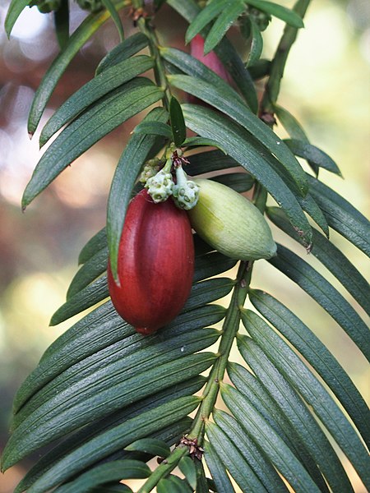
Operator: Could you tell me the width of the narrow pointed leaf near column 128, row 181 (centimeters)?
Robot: 0.4 cm
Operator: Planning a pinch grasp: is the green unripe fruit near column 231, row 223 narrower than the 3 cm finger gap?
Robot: yes
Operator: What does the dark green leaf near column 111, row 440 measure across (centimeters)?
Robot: 0.4 cm
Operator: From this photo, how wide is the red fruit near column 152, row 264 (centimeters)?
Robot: 1.6 cm
